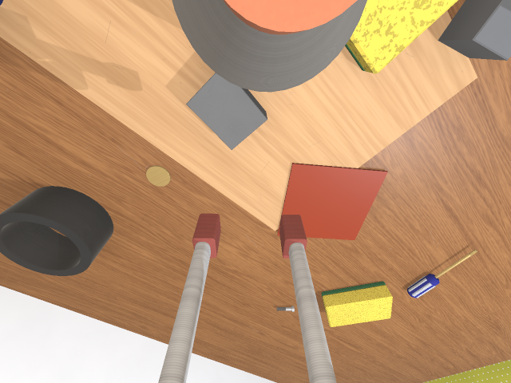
- left or right from the fingertips to the block located at 227,110: Left.
- the tile located at 331,199 horizontal offset from tool tip: 9 cm right.
- the sponge located at 358,304 forward distance from tips along the gripper's pointing direction: 10 cm.
- fingertips → the bolt located at 286,309: 35 cm.
- the screwdriver located at 431,280 L-R distance from jaws: 27 cm right.
